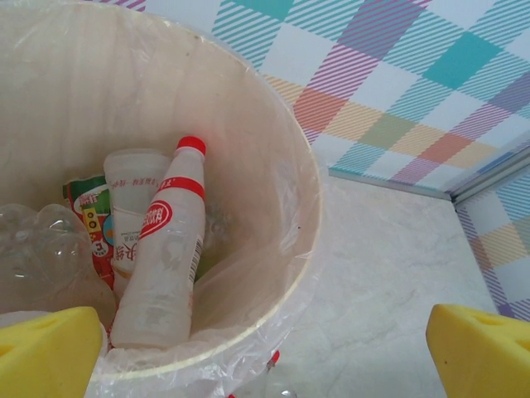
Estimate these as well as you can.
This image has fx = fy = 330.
<question>What is the separation between the fingertips and the white red-capped bottle, in cm? Roughly is fine. Leave out the unit.</question>
<answer>18</answer>
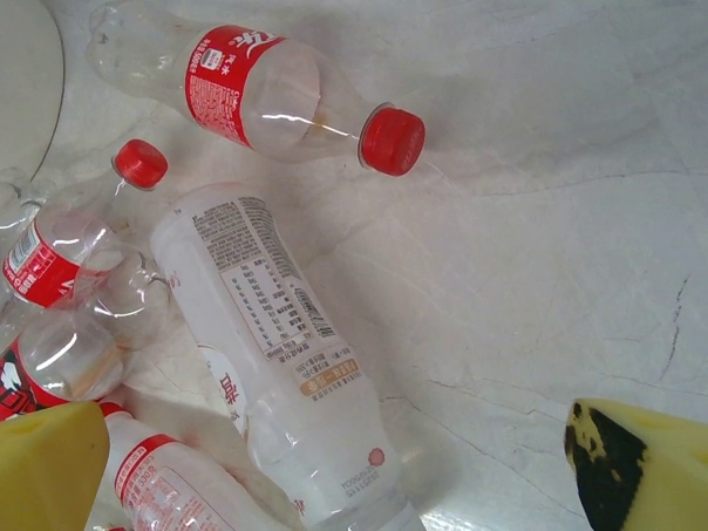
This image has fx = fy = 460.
<question>What is the separation between the fingertips and the white-labelled bottle, in cm? Roughly is fine. Leave out the unit.</question>
<answer>12</answer>
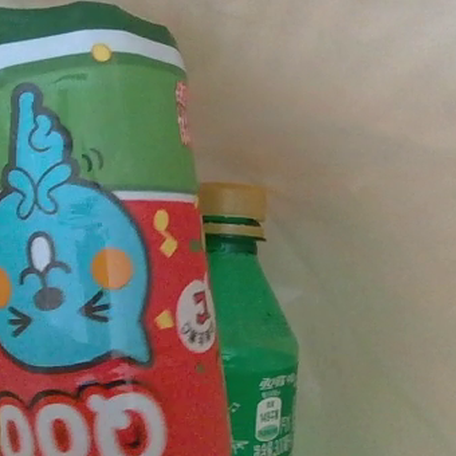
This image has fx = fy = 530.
<question>What is the separation between the fingertips and the green bottle seen at <254, 384>, in cm? Roughly is fine. Leave out the unit.</question>
<answer>8</answer>
